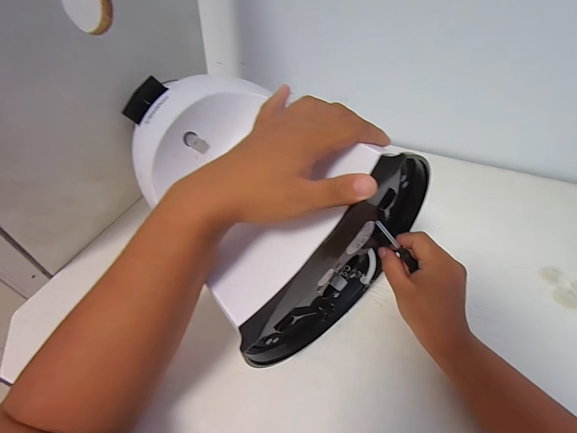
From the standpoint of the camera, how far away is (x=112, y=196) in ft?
1.282

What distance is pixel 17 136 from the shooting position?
0.270 meters

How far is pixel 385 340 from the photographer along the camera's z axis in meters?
0.298

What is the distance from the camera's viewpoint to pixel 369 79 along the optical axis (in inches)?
38.94

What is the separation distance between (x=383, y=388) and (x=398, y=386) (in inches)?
0.57

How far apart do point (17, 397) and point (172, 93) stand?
271mm

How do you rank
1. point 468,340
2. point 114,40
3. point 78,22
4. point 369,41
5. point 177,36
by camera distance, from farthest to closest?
point 369,41 > point 177,36 > point 114,40 > point 78,22 > point 468,340

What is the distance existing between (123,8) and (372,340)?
1.584ft

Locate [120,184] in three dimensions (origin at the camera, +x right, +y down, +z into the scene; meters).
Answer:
(-0.246, -0.046, 0.399)

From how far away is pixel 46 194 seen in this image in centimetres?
29.8

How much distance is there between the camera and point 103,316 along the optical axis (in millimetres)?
184

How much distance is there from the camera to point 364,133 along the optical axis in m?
0.195

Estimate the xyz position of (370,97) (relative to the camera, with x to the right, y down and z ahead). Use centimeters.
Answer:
(30.2, -43.8, 100.6)

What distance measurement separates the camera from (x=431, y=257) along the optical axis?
0.847 feet

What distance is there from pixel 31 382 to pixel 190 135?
0.728 ft

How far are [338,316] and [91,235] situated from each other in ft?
1.136

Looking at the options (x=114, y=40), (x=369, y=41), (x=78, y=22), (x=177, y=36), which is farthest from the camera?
(x=369, y=41)

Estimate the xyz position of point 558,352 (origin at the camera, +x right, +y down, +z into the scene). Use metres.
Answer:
(0.354, 0.178, 0.357)

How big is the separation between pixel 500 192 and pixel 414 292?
0.441m

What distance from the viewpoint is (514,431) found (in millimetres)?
215

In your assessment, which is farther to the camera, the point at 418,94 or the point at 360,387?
the point at 418,94

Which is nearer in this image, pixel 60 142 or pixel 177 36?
pixel 60 142

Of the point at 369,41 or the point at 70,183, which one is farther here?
the point at 369,41
